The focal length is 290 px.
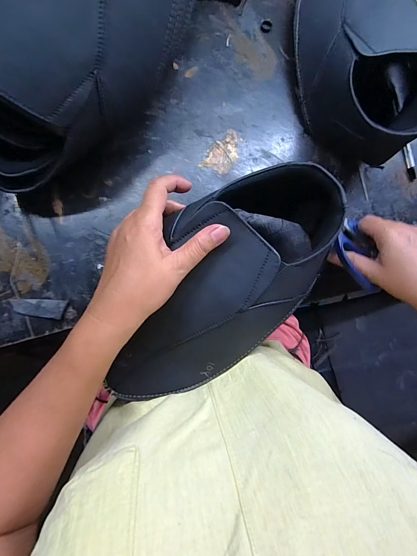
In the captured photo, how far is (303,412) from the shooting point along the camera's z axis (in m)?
0.232

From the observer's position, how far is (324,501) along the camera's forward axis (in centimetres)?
17.7

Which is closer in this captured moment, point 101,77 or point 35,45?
point 35,45

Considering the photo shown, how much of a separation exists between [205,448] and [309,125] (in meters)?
0.389

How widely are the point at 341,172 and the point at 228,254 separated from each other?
0.231 metres

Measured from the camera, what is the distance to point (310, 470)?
0.634ft

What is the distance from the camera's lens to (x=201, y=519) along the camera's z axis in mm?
179

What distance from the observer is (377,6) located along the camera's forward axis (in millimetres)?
320

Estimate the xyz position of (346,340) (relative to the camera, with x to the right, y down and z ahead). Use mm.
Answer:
(292, 131, 599)

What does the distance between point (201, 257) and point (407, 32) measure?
34.4 cm

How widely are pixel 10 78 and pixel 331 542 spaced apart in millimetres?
386

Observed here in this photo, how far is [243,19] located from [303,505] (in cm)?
52.6

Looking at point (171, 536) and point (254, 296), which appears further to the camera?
point (254, 296)

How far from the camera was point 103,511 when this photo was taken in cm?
18.0

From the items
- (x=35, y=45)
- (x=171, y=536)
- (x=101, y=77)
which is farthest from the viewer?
(x=101, y=77)

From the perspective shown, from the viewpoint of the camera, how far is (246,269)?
10.96 inches

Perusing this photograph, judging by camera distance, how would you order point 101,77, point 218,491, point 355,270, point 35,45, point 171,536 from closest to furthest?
point 171,536, point 218,491, point 35,45, point 101,77, point 355,270

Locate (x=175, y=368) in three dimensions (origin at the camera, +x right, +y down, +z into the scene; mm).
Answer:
(-33, 95, 311)

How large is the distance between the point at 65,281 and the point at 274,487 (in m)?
0.291

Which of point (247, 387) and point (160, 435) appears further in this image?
point (247, 387)

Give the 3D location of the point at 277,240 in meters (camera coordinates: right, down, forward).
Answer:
(0.092, -0.049, 0.376)

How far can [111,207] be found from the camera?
354 mm

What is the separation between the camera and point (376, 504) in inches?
7.02
